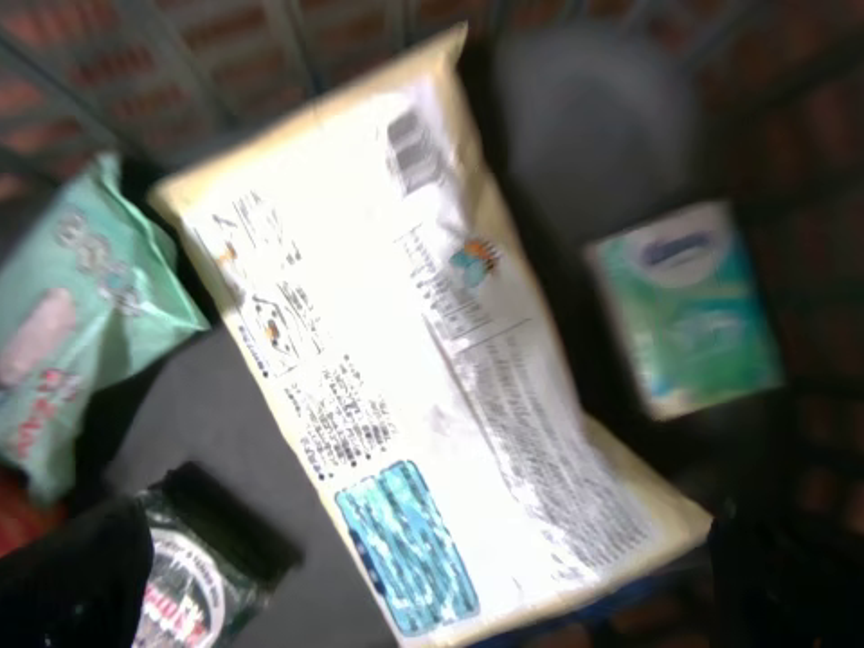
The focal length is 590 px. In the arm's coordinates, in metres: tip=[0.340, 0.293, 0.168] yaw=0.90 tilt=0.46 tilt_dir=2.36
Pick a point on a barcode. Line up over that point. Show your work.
Barcode: at (411, 141)
Spot straight below the gripper: (405, 423)
Gap right in the image: about 0.001 m
Gap up in the image: about 0.095 m
Image right, in the arm's axes = (cos(yaw), sin(yaw)) = (cos(0.90), sin(0.90)) = (0.622, 0.783)
Image up, in the arm's axes = (-sin(yaw), cos(yaw)) = (-0.783, 0.622)
Move = gap right * image right + gap up * image up = 0.001 * (0.622, 0.783) + 0.095 * (-0.783, 0.622) = (-0.074, 0.060) m
New position = tip + move = (0.340, 0.293) + (-0.074, 0.060) = (0.266, 0.353) m
Distance to move = sqrt((-0.074)^2 + 0.060^2) = 0.095 m
Lined up to begin with (within 0.02 m)? 0.095 >= 0.02, so no
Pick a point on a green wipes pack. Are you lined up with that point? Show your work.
Green wipes pack: at (83, 308)
Spot straight below the gripper: (405, 423)
Gap right in the image: about -0.112 m
Gap up in the image: about 0.039 m
Image right, in the arm's axes = (cos(yaw), sin(yaw)) = (cos(0.90), sin(0.90)) = (0.622, 0.783)
Image up, in the arm's axes = (-sin(yaw), cos(yaw)) = (-0.783, 0.622)
Move = gap right * image right + gap up * image up = -0.112 * (0.622, 0.783) + 0.039 * (-0.783, 0.622) = (-0.100, -0.063) m
New position = tip + move = (0.340, 0.293) + (-0.100, -0.063) = (0.240, 0.230) m
Distance to move = sqrt((-0.100)^2 + (-0.063)^2) = 0.118 m
Lined up (within 0.02 m)? 0.118 >= 0.02, so no
